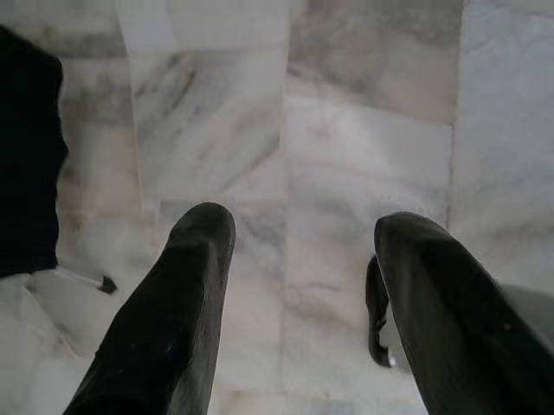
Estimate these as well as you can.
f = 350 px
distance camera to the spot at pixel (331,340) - 63.7cm.
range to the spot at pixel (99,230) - 75.7cm.
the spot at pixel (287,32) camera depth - 68.0cm.
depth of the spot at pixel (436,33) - 63.2cm.
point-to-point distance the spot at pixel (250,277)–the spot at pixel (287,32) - 48.0cm.
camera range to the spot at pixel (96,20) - 81.2cm.
